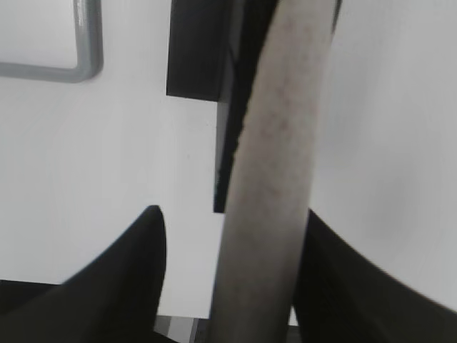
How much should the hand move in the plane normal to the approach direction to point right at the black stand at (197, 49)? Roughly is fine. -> Left 1 inch; up 2 inches.
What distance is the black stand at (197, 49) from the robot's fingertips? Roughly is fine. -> 4 inches.
